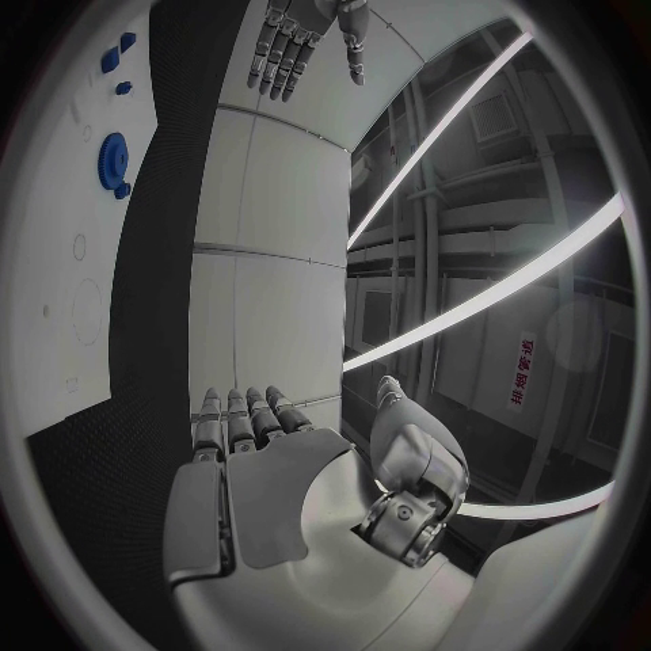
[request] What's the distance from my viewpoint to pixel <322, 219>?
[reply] Approx. 49.1 in
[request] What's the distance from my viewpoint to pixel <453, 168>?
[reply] Approx. 71.9 in
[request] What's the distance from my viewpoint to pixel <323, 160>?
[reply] Approx. 48.6 in
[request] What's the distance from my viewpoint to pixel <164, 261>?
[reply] Approx. 15.3 in
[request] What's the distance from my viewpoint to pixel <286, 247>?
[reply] Approx. 43.4 in
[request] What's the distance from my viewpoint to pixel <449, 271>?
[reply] Approx. 77.3 in
